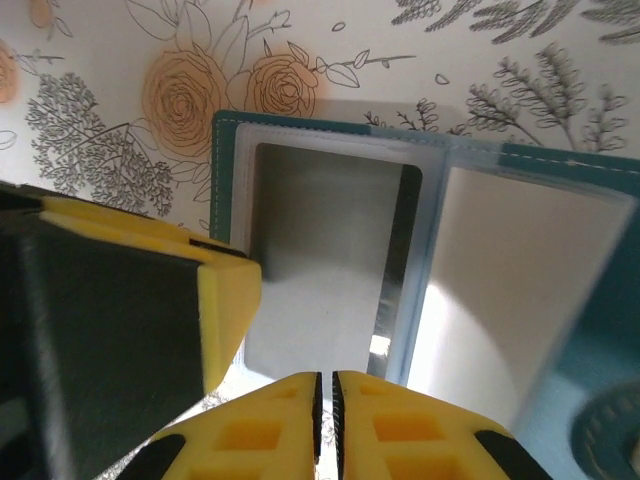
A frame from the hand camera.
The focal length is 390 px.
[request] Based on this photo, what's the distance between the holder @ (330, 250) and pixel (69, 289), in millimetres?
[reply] I'd say 72 millimetres.
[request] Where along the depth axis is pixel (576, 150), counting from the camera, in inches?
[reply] 4.2 inches from the camera.
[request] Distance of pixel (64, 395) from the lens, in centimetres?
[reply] Somewhere near 7.7 centimetres.
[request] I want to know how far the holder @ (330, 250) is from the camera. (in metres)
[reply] About 0.125 metres.
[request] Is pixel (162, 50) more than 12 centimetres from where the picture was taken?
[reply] yes
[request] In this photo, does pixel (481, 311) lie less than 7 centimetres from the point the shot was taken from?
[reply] no
